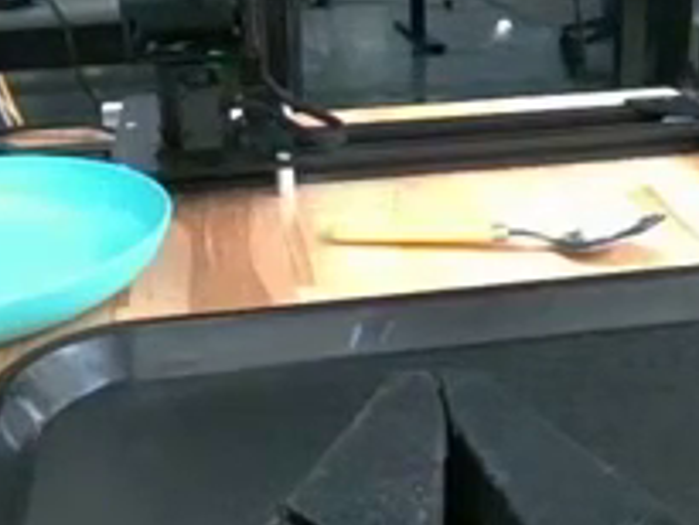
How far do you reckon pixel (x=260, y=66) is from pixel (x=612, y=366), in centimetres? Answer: 35.7 cm
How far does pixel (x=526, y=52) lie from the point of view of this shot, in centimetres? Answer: 396.3 cm
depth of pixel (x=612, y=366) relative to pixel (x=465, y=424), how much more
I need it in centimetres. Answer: 40.6 cm
